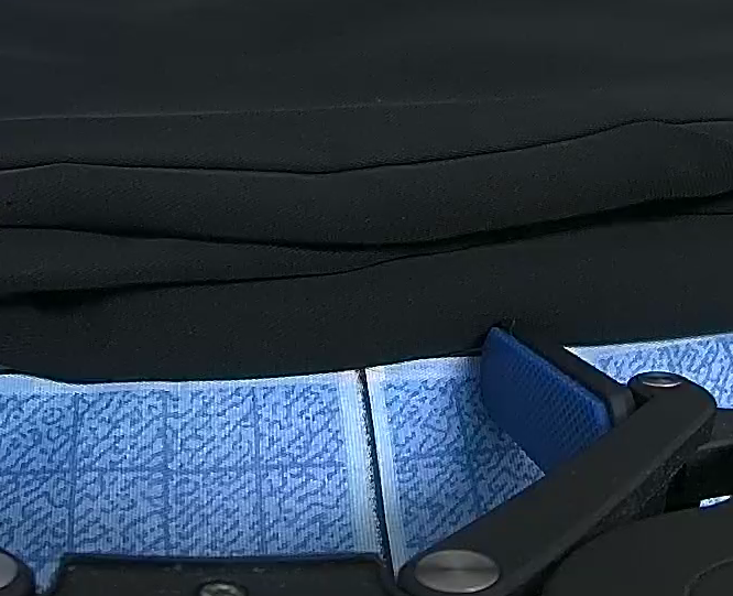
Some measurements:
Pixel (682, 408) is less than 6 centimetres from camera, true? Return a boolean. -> false
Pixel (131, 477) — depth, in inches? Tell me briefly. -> In camera coordinates, pixel (131, 477) has a depth of 5.1 inches.
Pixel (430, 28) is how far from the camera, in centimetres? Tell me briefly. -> The distance from the camera to pixel (430, 28) is 18.7 centimetres.
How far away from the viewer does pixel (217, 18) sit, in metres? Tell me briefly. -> In camera coordinates, pixel (217, 18) has a depth of 0.184 metres.
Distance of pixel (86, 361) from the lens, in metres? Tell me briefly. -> The range from the camera to pixel (86, 361) is 0.137 metres.
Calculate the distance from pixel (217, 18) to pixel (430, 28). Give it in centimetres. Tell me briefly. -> The distance separating pixel (217, 18) and pixel (430, 28) is roughly 5.1 centimetres.
